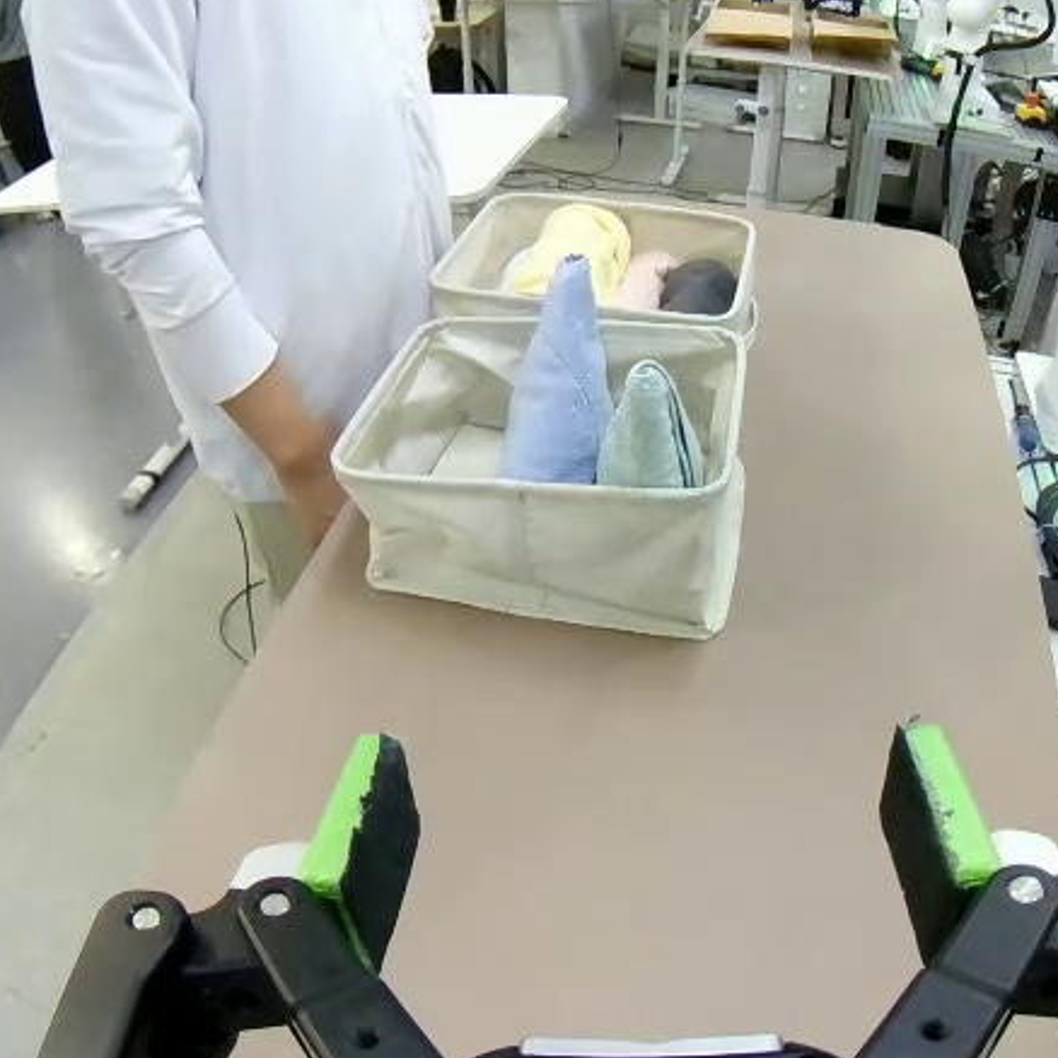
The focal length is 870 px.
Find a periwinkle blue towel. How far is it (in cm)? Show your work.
Pixel: (564, 407)
Opposite edges: (520, 363), (604, 378)
Span in pixels = sqrt((604 - 520)^2 + (378 - 363)^2) = 85 px
Actual span ≈ 6.4 cm
Distance from the camera = focal length * actual span / span in pixels = 870 * 6.4 / 85 = 65.5 cm
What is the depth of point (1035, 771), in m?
0.548
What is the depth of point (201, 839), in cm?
49.7
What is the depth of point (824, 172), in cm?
377.3
